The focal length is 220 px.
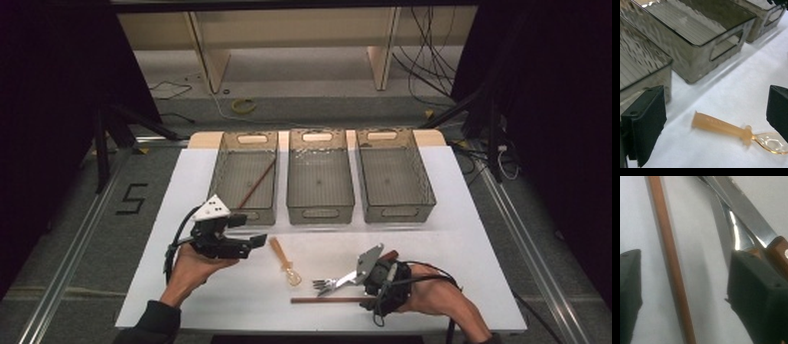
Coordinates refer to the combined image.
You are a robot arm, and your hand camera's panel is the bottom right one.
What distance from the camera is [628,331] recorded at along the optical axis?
73 millimetres

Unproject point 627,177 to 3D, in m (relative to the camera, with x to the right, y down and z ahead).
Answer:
(-0.045, -0.048, 0.122)

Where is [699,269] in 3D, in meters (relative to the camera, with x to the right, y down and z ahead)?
(-0.003, 0.006, 0.132)

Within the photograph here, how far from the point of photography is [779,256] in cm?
12.8

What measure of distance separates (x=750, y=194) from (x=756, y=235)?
2.8 cm

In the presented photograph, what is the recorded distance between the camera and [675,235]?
5.05 inches

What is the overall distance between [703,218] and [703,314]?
0.184 ft

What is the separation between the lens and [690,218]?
0.130 meters

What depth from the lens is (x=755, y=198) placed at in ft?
0.459

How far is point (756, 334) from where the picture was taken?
8.1cm

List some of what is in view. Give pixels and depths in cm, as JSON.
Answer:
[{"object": "wooden-handled knife", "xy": [775, 251], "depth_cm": 12.8}, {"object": "brown chopstick", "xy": [669, 246], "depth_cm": 12.7}]

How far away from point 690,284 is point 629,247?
42 millimetres

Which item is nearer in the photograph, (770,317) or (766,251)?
(770,317)

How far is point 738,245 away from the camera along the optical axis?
13.1cm

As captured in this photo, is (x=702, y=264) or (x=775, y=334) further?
(x=702, y=264)

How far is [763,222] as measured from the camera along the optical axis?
13.1cm

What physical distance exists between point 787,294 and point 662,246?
0.075 meters
